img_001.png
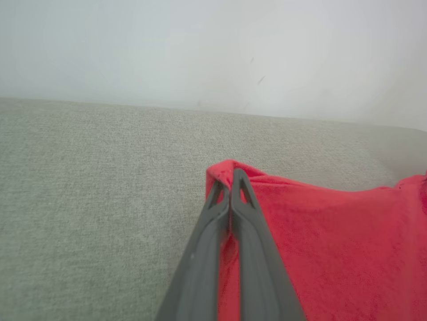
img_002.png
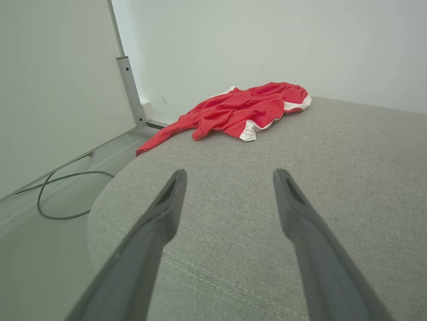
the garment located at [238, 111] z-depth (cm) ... 38
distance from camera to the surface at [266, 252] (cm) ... 20
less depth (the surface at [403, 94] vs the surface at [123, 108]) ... surface at [403, 94]
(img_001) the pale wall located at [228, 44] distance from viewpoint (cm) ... 39
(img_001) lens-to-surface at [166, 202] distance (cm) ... 16
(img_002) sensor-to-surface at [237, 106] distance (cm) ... 40
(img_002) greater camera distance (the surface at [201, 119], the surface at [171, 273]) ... surface at [201, 119]
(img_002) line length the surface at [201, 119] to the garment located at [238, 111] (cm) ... 7
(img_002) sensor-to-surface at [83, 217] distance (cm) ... 77
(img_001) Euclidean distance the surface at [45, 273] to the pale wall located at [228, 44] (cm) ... 40
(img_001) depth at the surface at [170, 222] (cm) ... 15
